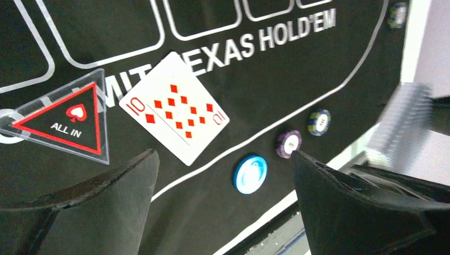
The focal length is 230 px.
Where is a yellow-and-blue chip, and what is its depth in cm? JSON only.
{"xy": [319, 120], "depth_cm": 33.3}
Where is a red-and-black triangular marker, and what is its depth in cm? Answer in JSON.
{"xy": [65, 122], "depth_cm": 15.3}
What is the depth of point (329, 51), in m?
0.318
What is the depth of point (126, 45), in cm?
16.8
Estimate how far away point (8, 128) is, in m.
0.141
